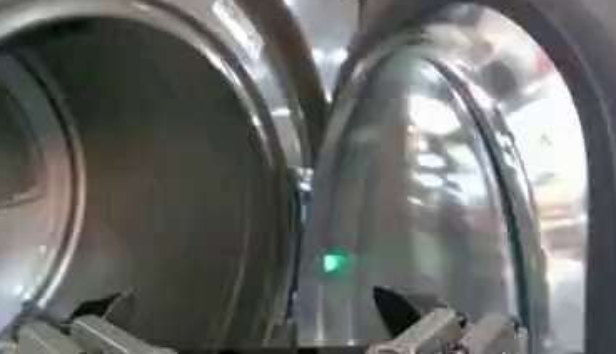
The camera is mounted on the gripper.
Input: What's the as-the-crow-flies distance from point (308, 139) to point (89, 204), in cm?
Output: 69.5 cm
Input: What's the as-the-crow-flies distance from point (186, 227) to point (239, 42), in cm?
Output: 44.3 cm
Input: What's the as-the-crow-flies distance from point (151, 201) to point (2, 176), in cm?
Output: 33.5 cm
